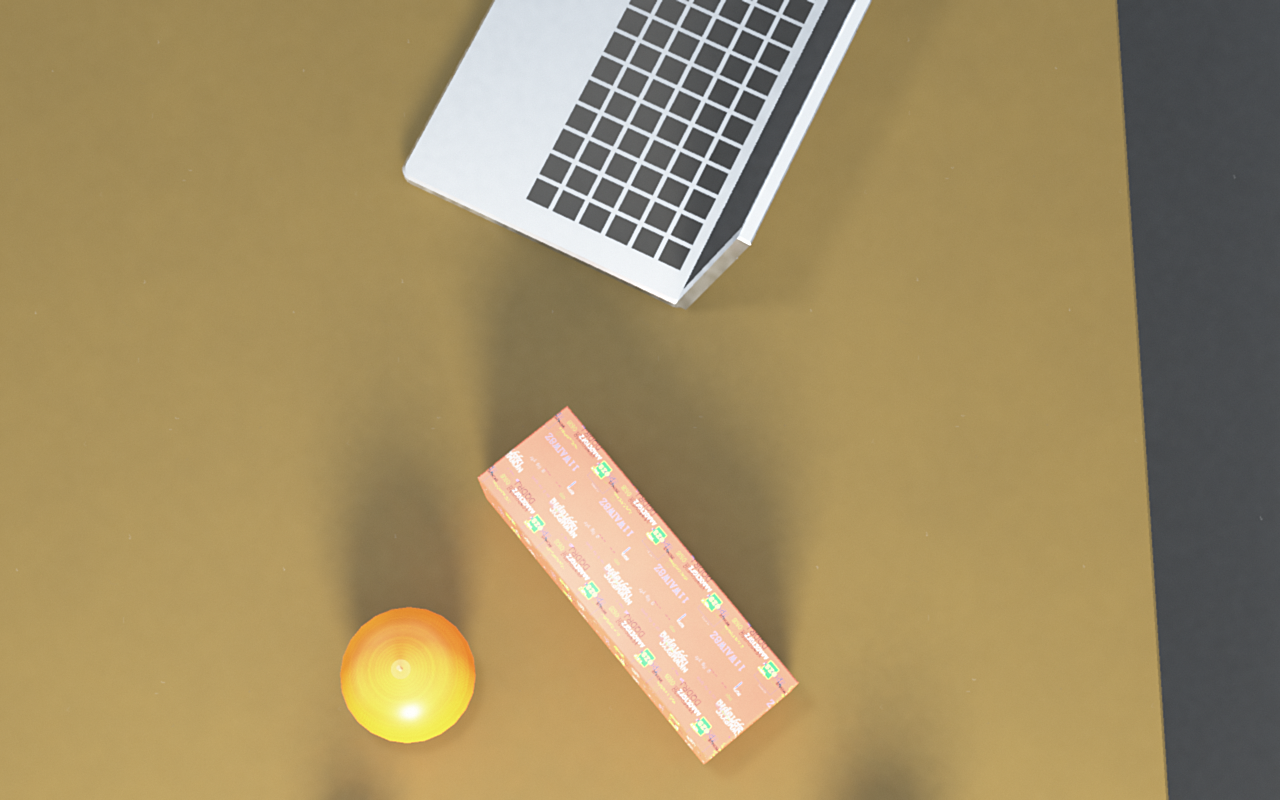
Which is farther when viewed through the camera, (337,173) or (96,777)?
(337,173)

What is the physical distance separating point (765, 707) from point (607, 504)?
0.494 feet

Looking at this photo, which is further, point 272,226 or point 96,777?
point 272,226

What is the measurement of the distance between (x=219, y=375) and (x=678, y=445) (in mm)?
298

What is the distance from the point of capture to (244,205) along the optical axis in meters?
1.257

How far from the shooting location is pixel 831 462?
1.218m

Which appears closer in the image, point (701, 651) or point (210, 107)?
point (701, 651)

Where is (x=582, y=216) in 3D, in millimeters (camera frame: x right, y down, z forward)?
(-37, -119, 1242)

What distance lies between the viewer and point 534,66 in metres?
1.266

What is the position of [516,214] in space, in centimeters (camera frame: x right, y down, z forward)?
(-8.0, -12.0, 124.3)

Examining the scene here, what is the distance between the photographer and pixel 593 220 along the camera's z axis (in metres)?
1.241

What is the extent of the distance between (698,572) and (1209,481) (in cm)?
116.2

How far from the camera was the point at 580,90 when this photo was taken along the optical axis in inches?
49.71

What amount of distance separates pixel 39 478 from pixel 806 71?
545 millimetres

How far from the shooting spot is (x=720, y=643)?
44.04 inches

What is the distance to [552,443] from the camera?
1146 mm

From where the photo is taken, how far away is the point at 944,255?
1.249 meters

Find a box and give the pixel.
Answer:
[636,584]
